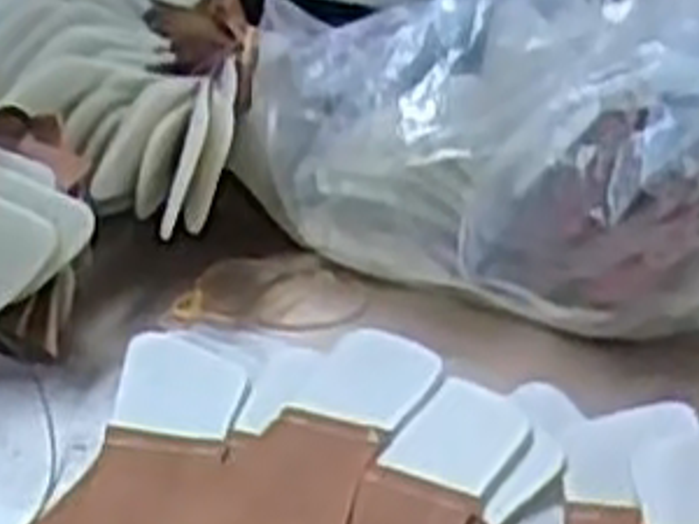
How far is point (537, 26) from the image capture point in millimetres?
668

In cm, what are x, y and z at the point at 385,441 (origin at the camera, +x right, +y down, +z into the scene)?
(1.2, 6.3, 57.2)

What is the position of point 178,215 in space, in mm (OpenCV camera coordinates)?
(-69, -19, 652)

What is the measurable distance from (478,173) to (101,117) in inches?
5.95

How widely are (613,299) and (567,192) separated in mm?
47

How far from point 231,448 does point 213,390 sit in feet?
0.166

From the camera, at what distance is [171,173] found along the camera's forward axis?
0.668 m

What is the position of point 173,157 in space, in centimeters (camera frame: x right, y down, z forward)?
(-7.2, -4.3, 66.5)

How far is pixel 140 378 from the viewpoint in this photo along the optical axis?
0.631 m

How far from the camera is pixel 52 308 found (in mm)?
626

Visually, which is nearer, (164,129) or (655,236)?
(655,236)

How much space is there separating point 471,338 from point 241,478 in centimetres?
15.4

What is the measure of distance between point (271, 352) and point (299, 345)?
0.012 metres

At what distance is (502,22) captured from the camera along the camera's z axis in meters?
0.661

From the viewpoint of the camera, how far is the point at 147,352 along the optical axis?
2.075ft

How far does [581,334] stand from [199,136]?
16.8 cm

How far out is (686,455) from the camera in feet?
1.865

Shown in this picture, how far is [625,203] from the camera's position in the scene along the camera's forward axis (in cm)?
58.5

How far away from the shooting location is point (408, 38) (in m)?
0.669
